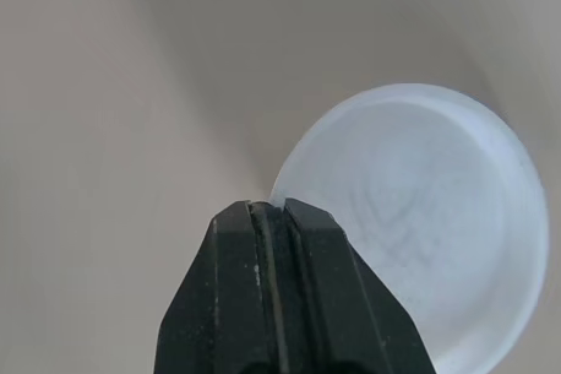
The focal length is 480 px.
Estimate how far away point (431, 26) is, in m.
0.121
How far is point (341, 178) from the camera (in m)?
0.114
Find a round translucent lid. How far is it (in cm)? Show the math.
Pixel: (419, 223)
Edge pixels: (335, 106), (530, 316)
Apparent span = √((530 - 335)² + (316 - 106)²) = 287 px
True span ≈ 7.2 cm
Depth = focal length × true span / apparent span = 480 × 7.2 / 287 = 12.0 cm
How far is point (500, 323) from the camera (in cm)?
11.8
